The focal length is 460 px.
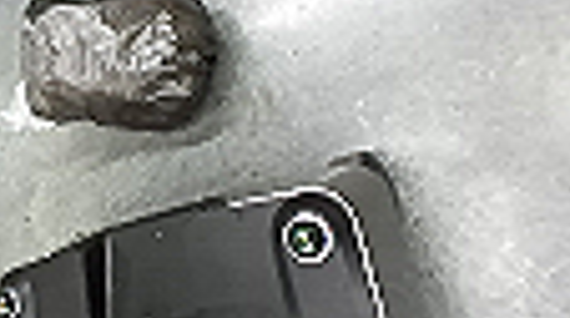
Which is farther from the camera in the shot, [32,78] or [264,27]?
[264,27]

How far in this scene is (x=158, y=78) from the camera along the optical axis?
73.0 cm

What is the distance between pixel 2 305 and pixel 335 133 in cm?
61.3

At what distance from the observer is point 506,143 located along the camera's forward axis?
27.18 inches

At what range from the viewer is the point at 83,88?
2.389ft

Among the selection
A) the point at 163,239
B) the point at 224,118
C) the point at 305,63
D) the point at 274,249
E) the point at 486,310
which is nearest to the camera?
the point at 274,249

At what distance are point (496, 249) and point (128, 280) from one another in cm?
53.7

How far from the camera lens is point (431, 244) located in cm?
73.4

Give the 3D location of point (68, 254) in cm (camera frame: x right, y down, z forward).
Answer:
(-33.4, 14.9, 67.8)

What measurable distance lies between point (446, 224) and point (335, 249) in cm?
29.6

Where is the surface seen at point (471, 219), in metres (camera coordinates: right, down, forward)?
(0.270, 0.087, 0.712)

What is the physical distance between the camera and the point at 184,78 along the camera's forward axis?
74.6 centimetres

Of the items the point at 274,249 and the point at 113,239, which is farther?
the point at 113,239

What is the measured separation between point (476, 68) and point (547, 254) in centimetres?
27.6

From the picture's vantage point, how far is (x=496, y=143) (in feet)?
2.281

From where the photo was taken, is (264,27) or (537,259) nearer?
(537,259)

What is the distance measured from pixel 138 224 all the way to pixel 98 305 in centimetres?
13.0

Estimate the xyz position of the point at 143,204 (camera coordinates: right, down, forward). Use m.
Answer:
(-0.299, 0.097, 0.945)

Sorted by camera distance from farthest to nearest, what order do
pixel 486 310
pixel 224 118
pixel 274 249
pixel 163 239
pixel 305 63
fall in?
pixel 224 118, pixel 305 63, pixel 486 310, pixel 163 239, pixel 274 249

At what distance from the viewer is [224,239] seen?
560 millimetres

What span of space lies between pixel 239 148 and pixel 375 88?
26.8 cm

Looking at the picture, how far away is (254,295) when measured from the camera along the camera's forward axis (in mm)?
534

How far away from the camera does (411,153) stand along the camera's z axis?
2.423 feet
